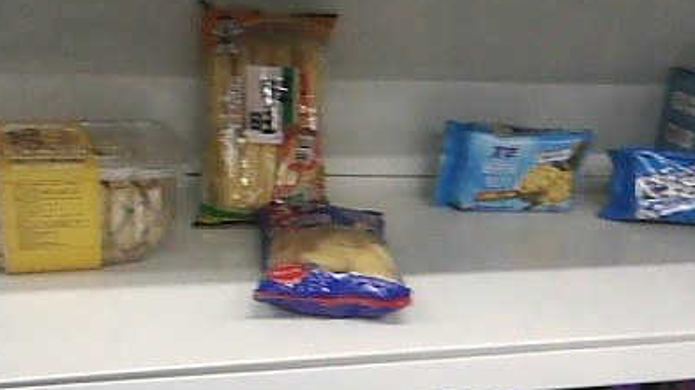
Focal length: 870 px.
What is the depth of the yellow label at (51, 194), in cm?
62.6
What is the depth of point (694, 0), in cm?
94.8
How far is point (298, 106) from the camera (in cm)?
80.7
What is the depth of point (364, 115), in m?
0.913
